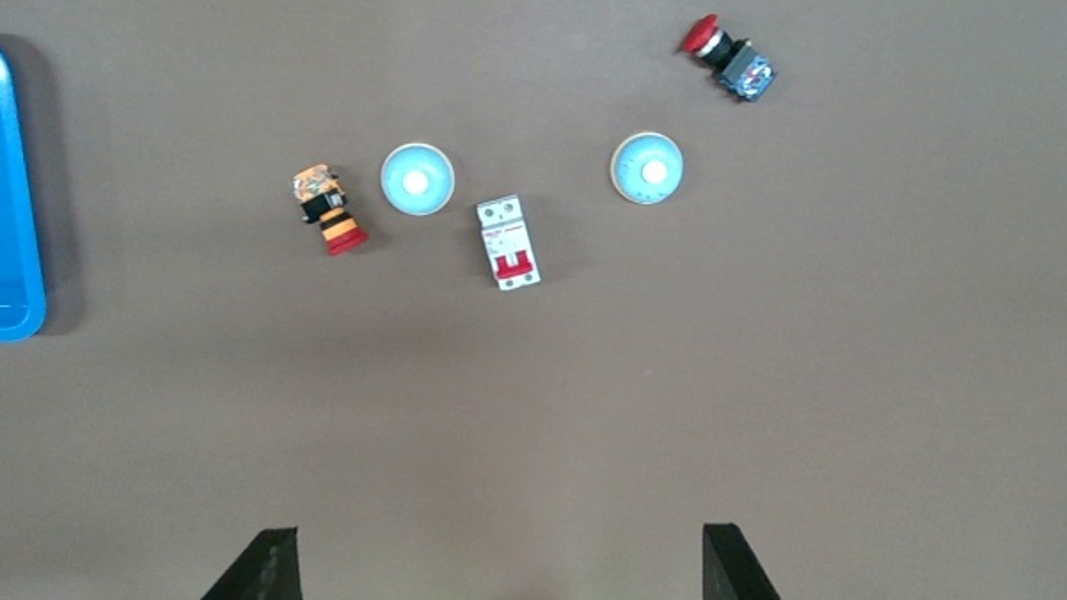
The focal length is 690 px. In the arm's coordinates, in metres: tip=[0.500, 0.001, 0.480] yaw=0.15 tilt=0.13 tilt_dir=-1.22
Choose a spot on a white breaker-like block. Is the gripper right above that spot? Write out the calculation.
White breaker-like block: pixel (512, 258)
Spot straight below the gripper: (513, 238)
Gap right in the picture ≈ -0.002 m
Gap up in the picture ≈ -0.017 m
Picture right, in the arm's axes = (cos(yaw), sin(yaw)) = (cos(0.15), sin(0.15)) = (0.989, 0.149)
Picture up, in the arm's axes = (-sin(yaw), cos(yaw)) = (-0.149, 0.989)
Move = gap right · picture right + gap up · picture up = -0.002 · (0.989, 0.149) + (-0.017) · (-0.149, 0.989) = (0.001, -0.017) m
Goal = tip + move = (0.500, 0.001) + (0.001, -0.017) = (0.501, -0.016) m
Distance to move = √(0.001² + (-0.017)²) = 0.017 m
Lined up (within 0.02 m)? 0.017 < 0.02, so yes
